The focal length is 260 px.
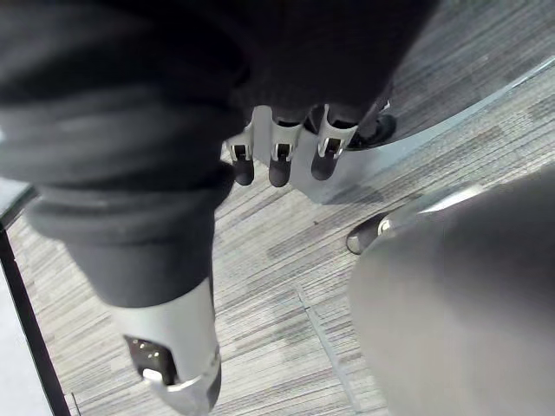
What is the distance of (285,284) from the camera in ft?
2.100

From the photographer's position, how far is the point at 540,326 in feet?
0.317

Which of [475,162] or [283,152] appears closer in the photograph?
[283,152]

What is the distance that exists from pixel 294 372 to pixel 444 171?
0.563 metres

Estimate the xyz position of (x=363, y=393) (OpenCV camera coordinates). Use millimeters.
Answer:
(204, 384, 573)

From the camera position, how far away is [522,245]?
112mm

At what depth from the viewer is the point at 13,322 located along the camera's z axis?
0.914 metres

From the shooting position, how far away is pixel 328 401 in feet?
1.966

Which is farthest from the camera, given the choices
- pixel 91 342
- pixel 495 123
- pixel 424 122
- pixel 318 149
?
pixel 91 342

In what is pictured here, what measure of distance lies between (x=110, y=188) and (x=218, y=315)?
720mm

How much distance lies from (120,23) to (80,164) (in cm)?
2.3

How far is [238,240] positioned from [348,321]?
0.330m

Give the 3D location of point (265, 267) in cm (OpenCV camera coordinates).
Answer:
(-1.3, 12.3, 66.0)

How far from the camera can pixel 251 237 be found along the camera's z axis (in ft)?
2.212

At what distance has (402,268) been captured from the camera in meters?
0.170

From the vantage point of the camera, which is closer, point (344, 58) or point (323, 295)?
point (344, 58)

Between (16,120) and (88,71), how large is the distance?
0.56 inches

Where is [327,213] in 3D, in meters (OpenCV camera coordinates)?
(0.132, -0.012, 0.609)

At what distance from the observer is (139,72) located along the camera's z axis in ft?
0.133

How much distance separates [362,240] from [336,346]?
0.251 m

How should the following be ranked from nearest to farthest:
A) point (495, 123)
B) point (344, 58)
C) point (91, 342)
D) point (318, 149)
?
1. point (344, 58)
2. point (318, 149)
3. point (495, 123)
4. point (91, 342)

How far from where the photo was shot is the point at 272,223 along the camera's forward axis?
65.5cm
